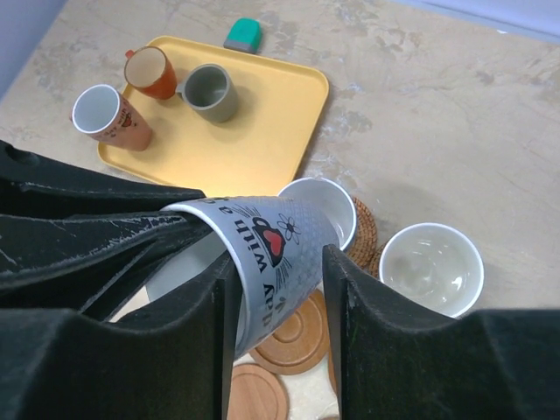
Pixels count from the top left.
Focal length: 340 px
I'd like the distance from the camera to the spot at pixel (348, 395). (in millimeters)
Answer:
90 millimeters
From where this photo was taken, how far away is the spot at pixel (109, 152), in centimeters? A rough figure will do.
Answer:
52 centimeters
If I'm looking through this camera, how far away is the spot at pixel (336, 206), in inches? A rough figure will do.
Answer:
14 inches
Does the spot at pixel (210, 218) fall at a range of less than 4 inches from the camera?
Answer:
no
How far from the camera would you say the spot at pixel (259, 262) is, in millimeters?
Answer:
127 millimeters
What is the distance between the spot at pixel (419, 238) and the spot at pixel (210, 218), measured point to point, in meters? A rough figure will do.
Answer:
0.25 meters
